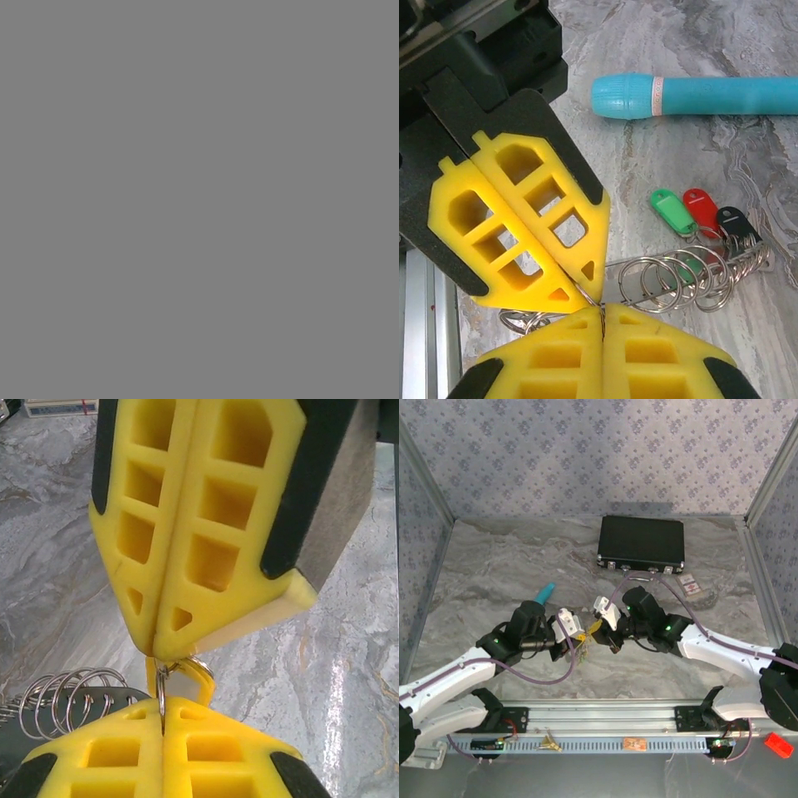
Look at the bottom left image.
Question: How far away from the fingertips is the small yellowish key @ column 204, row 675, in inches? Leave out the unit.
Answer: 0.7

